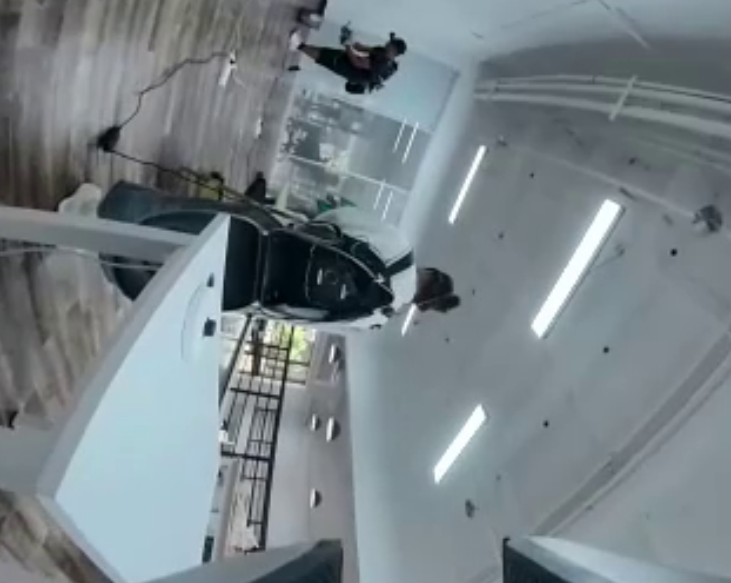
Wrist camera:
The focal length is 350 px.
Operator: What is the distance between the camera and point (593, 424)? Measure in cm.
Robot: The depth is 257.8 cm.
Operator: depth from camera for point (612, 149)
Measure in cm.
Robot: The camera is 343.6 cm from point (612, 149).
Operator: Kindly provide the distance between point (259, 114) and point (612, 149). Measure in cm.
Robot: Roughly 394.1 cm.
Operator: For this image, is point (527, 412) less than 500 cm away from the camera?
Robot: yes
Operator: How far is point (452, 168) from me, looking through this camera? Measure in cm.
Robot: I'd estimate 614.6 cm.
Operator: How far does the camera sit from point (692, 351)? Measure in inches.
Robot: Approximately 74.6 in.
